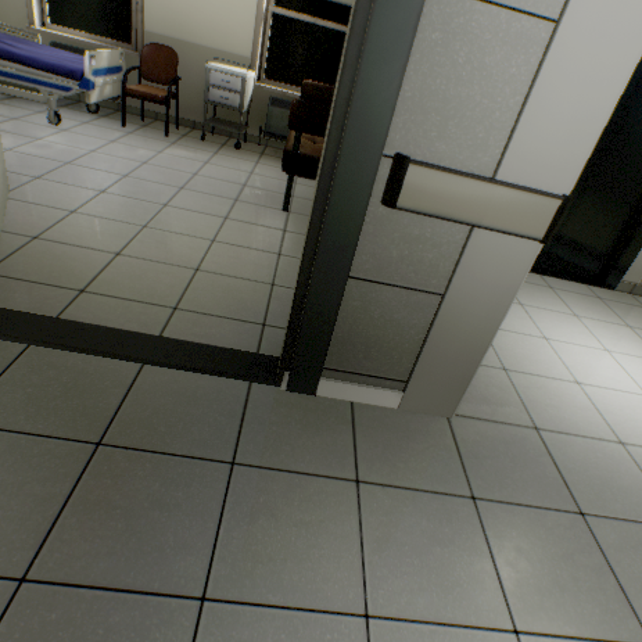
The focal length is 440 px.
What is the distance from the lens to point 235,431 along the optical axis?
186 cm

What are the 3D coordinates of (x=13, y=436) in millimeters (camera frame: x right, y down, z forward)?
(-1116, 419, 1624)

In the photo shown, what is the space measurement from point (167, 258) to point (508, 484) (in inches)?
94.9

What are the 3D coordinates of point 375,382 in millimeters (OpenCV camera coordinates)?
(262, 297, 2133)

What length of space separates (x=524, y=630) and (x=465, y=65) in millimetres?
1837

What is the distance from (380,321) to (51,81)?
4666mm

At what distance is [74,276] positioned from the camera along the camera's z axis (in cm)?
257

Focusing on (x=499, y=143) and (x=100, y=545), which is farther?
(x=499, y=143)

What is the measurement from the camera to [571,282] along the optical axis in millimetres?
4350

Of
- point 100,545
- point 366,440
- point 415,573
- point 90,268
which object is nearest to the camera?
point 100,545

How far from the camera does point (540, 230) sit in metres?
1.67

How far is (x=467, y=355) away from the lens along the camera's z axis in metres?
2.01

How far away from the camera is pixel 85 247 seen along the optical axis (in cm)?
287

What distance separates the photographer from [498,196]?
161cm

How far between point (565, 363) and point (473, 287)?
5.13 feet

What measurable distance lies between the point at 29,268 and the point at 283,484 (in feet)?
6.41

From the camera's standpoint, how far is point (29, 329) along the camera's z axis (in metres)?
2.08

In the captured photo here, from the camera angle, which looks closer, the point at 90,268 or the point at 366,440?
the point at 366,440

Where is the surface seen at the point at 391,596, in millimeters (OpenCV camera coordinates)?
(230, 896, 1413)

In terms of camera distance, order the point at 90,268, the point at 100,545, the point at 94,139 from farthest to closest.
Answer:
the point at 94,139 > the point at 90,268 > the point at 100,545

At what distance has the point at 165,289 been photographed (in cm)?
266

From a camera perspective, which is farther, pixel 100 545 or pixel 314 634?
pixel 100 545

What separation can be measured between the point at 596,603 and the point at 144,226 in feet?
11.0
